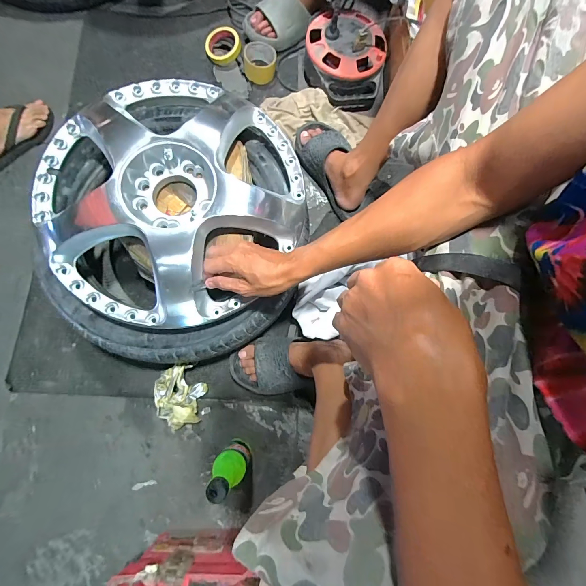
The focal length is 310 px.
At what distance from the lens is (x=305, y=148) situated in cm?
72.3

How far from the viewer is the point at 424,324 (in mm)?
174

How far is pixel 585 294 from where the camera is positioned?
20.7cm

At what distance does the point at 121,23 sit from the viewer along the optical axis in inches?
34.72

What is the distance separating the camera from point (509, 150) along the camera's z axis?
26.3cm

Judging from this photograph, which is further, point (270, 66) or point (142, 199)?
point (270, 66)

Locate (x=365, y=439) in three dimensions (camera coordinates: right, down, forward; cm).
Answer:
(6.9, 14.0, 29.3)

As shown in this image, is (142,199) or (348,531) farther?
(142,199)

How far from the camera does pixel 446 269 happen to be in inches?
13.29

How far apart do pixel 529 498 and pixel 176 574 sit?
1.600 feet

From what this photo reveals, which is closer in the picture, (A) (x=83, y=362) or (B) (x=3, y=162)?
(A) (x=83, y=362)

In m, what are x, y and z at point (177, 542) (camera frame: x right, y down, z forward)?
(-0.207, 0.446, 0.548)

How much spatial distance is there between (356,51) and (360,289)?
79.4cm

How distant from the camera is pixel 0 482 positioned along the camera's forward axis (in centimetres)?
59.8

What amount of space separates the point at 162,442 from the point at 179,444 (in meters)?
0.035

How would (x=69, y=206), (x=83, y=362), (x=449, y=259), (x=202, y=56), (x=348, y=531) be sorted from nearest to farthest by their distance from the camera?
(x=348, y=531) → (x=449, y=259) → (x=69, y=206) → (x=83, y=362) → (x=202, y=56)

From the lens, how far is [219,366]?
2.176 feet

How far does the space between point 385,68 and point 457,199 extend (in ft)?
2.322

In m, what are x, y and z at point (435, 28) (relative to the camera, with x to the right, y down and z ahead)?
(0.206, -0.382, 0.442)

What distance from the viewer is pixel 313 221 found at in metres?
0.758

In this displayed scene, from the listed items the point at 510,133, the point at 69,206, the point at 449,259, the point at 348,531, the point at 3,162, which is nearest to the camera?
the point at 348,531

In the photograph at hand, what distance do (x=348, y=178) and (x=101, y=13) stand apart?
0.881m

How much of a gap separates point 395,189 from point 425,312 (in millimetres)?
223
